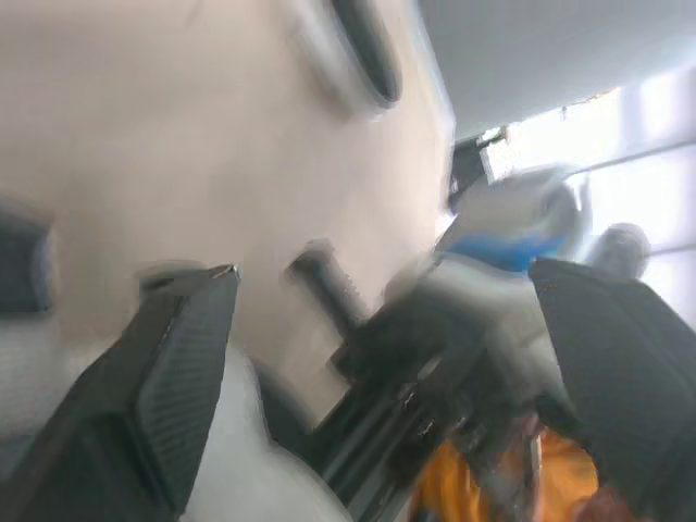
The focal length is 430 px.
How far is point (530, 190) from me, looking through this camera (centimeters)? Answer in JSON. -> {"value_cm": 15.6}
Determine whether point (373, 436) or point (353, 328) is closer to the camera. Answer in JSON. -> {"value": "point (373, 436)"}
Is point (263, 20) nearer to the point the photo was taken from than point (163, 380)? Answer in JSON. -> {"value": false}
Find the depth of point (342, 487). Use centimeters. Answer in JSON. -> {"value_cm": 11.5}
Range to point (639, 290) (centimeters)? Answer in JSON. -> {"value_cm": 7.2}
